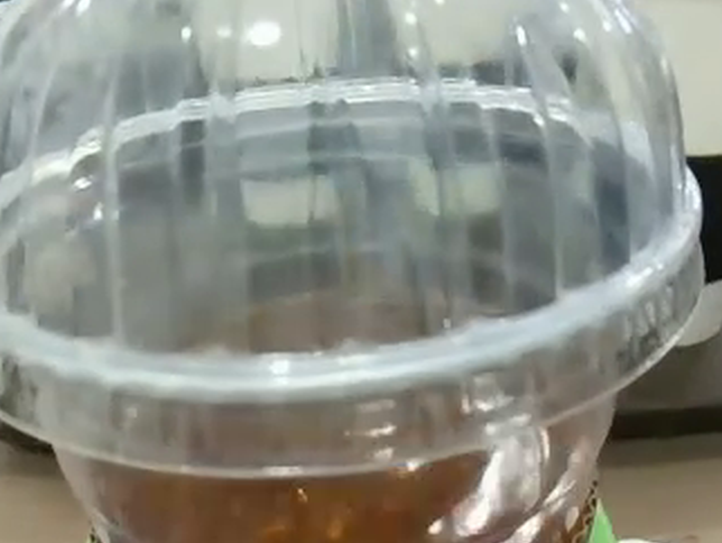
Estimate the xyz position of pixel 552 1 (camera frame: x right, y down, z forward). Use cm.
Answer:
(2.2, -3.0, 8.6)

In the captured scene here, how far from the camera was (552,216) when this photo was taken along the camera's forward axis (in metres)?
0.082

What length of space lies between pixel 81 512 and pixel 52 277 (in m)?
0.237

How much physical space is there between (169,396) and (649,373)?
290mm

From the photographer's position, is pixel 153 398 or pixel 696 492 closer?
pixel 153 398

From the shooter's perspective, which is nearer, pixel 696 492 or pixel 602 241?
pixel 602 241

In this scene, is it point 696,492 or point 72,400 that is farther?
point 696,492

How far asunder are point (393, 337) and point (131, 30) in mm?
42

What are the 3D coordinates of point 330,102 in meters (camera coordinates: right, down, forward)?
(-0.003, -0.017, 0.080)

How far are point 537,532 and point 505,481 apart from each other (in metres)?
0.011

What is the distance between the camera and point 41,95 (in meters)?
0.082

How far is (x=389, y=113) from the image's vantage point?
0.080 m

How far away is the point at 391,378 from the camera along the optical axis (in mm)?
74

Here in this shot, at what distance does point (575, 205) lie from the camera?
83mm

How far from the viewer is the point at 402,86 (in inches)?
3.16

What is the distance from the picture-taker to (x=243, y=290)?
7.8 cm

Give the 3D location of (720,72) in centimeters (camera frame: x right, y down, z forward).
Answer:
(12.8, -7.0, 26.5)

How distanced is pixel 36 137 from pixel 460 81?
45 mm

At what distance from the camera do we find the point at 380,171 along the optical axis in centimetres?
7.9

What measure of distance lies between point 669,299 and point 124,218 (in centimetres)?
5.9

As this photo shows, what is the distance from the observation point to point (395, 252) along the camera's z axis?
7.9 cm
